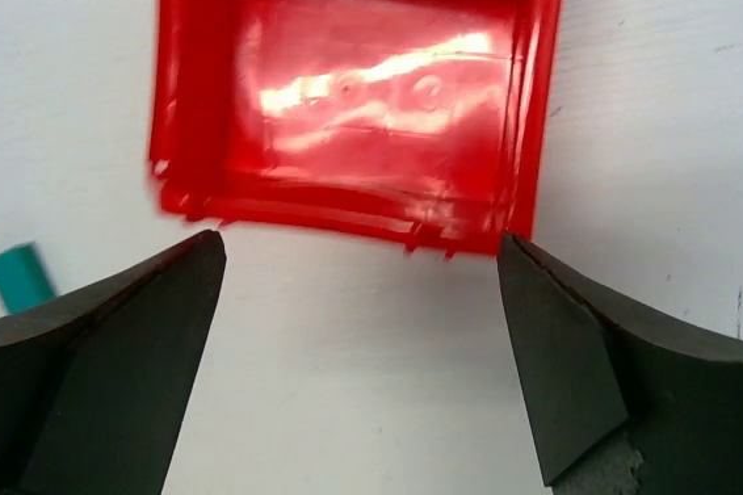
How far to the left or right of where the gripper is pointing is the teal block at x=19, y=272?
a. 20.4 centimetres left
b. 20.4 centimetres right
a
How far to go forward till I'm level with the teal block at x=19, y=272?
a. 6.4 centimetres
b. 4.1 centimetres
a
